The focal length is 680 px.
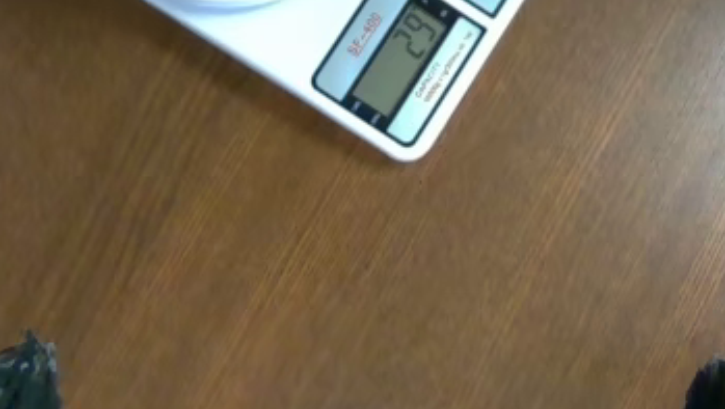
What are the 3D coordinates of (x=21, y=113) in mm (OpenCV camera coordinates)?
(-169, -46, 335)

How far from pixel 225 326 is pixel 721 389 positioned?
0.261 meters

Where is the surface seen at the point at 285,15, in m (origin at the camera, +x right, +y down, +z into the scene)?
(-0.035, -0.087, 0.305)

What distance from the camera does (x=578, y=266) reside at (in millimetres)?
317

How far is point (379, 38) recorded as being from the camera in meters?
0.307

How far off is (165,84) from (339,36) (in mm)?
92

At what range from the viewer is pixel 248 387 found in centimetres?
32.1

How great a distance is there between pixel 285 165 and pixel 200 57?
69 mm

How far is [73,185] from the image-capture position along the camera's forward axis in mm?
331

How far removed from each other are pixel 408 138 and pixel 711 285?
0.158 meters

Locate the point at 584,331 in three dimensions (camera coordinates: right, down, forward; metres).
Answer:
(0.103, 0.058, 0.315)

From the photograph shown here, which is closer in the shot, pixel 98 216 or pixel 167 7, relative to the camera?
pixel 167 7

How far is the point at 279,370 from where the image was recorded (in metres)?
0.320

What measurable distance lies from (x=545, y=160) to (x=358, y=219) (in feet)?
0.307

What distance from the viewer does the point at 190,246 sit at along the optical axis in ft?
1.070

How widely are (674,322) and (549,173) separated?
9.0 cm

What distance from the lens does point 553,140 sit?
32.1 cm

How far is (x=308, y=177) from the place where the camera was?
325 mm

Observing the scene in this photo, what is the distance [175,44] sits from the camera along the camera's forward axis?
33.3 cm
